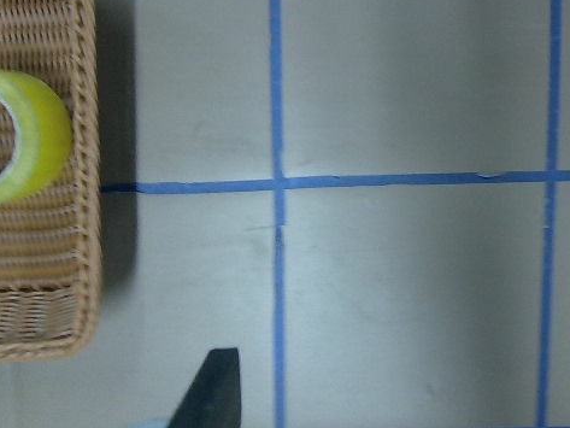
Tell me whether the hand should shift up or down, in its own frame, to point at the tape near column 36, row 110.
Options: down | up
up
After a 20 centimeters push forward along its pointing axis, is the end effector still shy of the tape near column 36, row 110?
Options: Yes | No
Yes
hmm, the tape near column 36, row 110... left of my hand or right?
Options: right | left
left
